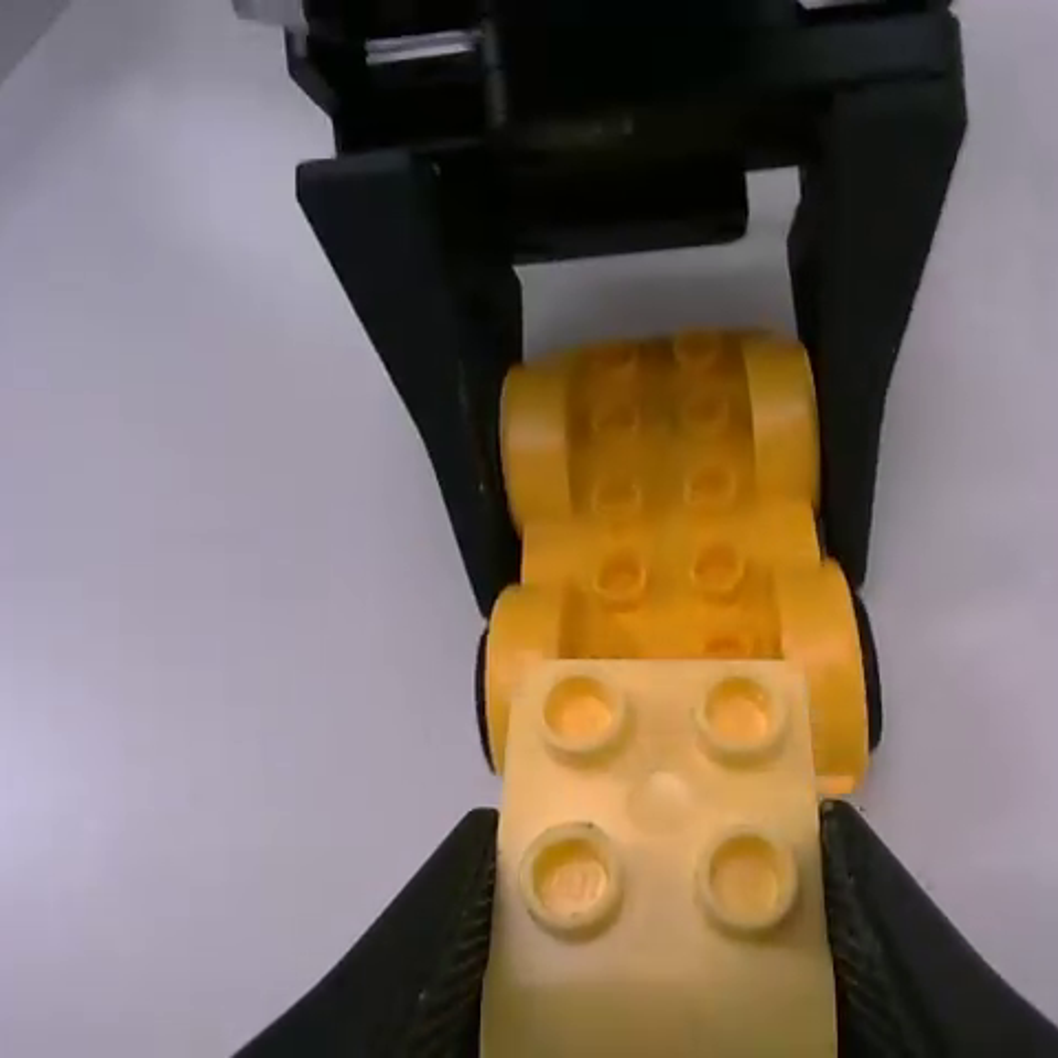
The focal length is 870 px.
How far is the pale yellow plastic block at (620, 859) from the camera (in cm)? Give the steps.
Real size ≈ 3.1 cm
Edge pixels: (499, 859), (818, 859)
Size in pixels = 818 - 499 = 319 px
Depth = focal length * real size / size in pixels = 870 * 3.1 / 319 = 8.5 cm
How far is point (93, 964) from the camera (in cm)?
14.2
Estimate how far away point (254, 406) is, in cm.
20.5
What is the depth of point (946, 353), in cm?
19.3
